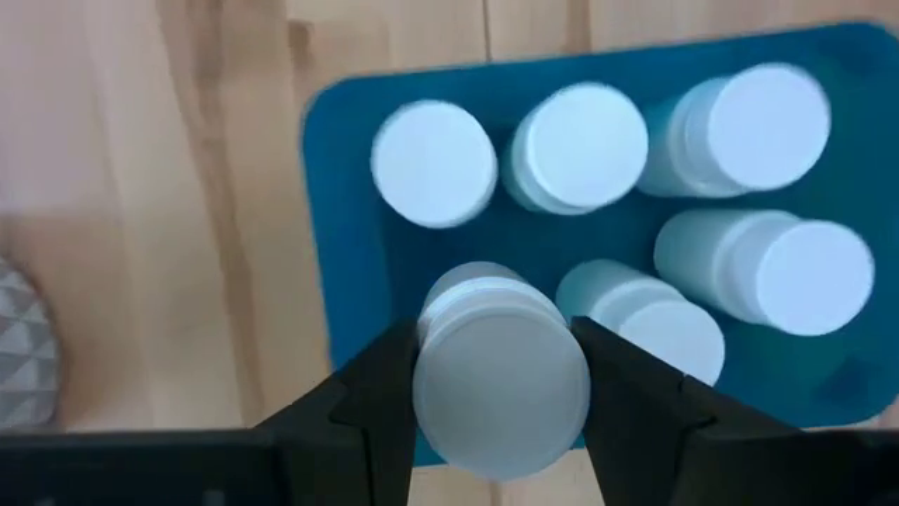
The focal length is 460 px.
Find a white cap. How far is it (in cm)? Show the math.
Pixel: (431, 149)
Edge pixels: (371, 164), (496, 164)
Size in the image = 496 − 371 = 125 px
Actual size ≈ 3.7 cm
Distance = focal length × actual size / size in the image = 460 × 3.7 / 125 = 13.6 cm
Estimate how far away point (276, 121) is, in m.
0.20
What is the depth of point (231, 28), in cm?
19.8
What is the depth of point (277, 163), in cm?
20.6
